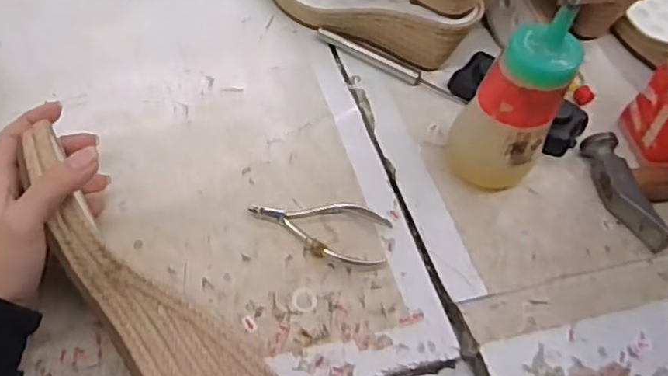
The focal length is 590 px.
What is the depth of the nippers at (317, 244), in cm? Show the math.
Edges: (248, 208), (383, 263)
True size ≈ 10.6 cm
Size in pixels = √((383 − 248)² + (263 − 208)²) = 146 px
Distance = focal length × true size ÷ size in pixels = 590 × 10.6 ÷ 146 = 42.8 cm
